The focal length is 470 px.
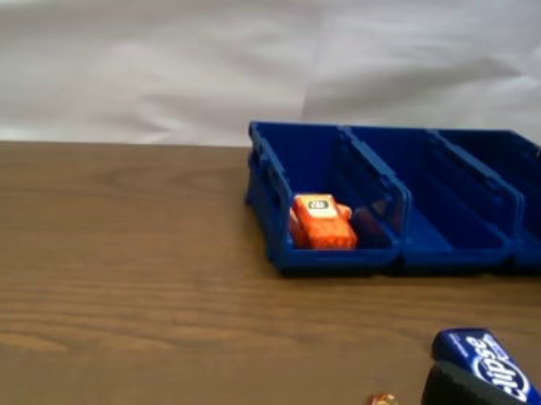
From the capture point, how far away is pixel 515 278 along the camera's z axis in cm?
46.2

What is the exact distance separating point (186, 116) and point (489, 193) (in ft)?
1.145

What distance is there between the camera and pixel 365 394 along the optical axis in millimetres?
313

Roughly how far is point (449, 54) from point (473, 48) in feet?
0.102

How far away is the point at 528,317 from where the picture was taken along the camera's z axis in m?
0.415

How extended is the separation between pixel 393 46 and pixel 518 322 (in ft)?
1.174

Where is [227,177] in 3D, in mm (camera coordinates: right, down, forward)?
(-53, -29, 555)

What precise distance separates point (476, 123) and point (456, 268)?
336mm

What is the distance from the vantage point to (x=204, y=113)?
1.977 ft

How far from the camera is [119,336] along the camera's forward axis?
314 millimetres

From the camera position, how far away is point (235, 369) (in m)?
0.310

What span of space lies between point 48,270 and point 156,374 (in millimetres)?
140

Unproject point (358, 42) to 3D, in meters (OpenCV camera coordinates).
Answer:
(0.103, -0.194, 0.600)

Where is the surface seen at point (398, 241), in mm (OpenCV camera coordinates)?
(100, 32, 400)

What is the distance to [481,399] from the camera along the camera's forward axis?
8.2 cm

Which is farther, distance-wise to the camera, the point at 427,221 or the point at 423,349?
the point at 427,221

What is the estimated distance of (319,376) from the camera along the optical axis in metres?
0.318

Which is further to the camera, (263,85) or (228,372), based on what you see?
(263,85)

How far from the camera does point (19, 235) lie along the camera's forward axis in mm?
393

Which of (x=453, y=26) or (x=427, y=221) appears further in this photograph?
(x=453, y=26)

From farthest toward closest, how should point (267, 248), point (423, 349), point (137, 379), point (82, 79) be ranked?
point (82, 79)
point (267, 248)
point (423, 349)
point (137, 379)

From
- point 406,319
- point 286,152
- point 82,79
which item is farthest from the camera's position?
point 82,79

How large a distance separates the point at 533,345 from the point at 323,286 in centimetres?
15.7
